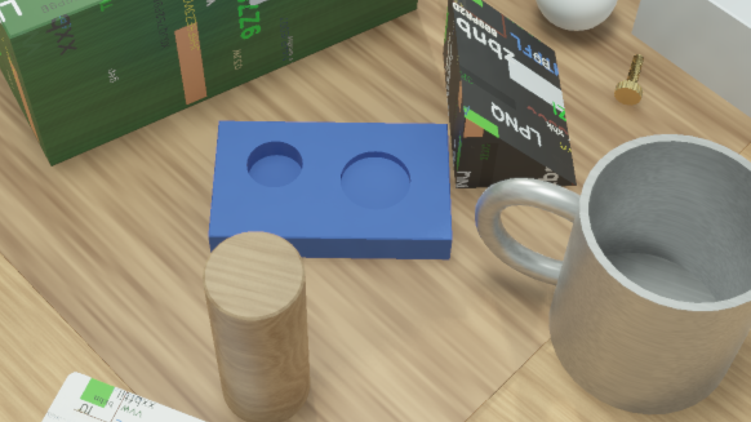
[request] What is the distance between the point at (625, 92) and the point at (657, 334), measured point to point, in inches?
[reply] About 6 inches
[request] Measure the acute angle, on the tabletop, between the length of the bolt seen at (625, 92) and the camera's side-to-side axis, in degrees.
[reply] About 71°
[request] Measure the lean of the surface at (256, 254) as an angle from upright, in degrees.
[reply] About 90°
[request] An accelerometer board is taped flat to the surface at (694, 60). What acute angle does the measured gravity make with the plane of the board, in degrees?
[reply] About 0°
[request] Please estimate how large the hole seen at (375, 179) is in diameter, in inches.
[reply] About 1 inch
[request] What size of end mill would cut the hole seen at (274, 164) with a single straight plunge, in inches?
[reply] About 1 inch
